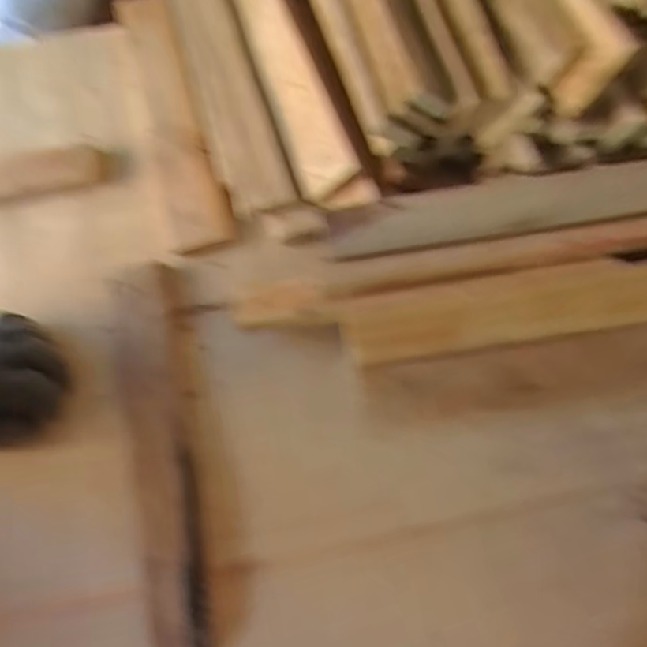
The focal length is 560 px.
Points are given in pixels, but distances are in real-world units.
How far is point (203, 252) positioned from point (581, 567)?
42.9 cm

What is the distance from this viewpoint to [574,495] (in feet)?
1.546

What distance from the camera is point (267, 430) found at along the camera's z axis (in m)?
0.495

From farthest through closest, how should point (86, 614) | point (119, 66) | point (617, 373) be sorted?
point (119, 66) > point (617, 373) > point (86, 614)

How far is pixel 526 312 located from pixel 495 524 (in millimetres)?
183

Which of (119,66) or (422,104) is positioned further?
(119,66)

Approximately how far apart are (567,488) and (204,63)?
0.519 metres

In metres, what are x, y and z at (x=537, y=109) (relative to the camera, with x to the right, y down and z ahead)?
(0.193, -0.193, 0.498)

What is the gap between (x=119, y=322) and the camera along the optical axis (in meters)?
0.526

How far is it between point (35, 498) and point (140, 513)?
0.311 feet

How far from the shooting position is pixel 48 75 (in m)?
0.643

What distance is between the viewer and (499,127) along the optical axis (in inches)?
20.22

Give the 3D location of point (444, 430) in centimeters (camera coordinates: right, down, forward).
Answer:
(10.5, 9.3, 48.7)

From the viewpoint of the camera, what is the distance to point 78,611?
1.458ft

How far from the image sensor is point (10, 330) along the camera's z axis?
479mm

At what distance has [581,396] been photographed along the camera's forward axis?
1.624 feet

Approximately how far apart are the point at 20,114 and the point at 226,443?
0.461 meters

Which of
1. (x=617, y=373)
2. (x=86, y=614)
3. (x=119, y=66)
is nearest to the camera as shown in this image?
(x=86, y=614)

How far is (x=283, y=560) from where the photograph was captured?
460mm

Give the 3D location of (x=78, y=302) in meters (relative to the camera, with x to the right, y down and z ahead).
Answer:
(-0.235, -0.020, 0.533)

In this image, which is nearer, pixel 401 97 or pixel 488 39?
pixel 401 97

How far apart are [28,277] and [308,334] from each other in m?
0.289

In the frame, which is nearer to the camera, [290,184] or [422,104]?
[422,104]
